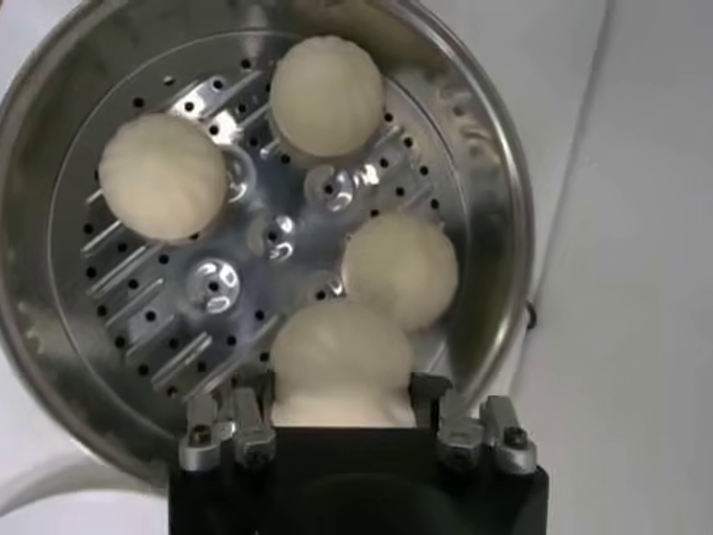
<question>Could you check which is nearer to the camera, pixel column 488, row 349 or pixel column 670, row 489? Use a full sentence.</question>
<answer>Of pixel column 488, row 349 and pixel column 670, row 489, the camera is closer to pixel column 488, row 349.</answer>
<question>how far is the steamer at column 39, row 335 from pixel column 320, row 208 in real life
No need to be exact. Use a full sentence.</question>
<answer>Taking depth into account, pixel column 320, row 208 and the steamer at column 39, row 335 are 18 cm apart.</answer>
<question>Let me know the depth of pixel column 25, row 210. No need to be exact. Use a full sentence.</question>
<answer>The z-distance from the camera to pixel column 25, row 210 is 25 cm.</answer>
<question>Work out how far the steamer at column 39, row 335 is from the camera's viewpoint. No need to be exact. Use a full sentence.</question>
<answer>Measured from the camera, the steamer at column 39, row 335 is 24 cm away.</answer>
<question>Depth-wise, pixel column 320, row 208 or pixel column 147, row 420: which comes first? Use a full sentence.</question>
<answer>Between pixel column 320, row 208 and pixel column 147, row 420, the lens is nearest to pixel column 147, row 420.</answer>
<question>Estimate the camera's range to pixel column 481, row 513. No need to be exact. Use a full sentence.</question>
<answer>The distance between the lens and pixel column 481, row 513 is 13 cm.</answer>
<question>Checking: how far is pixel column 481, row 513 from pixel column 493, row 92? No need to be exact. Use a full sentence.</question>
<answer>Measured point to point, pixel column 481, row 513 and pixel column 493, row 92 are 23 cm apart.</answer>
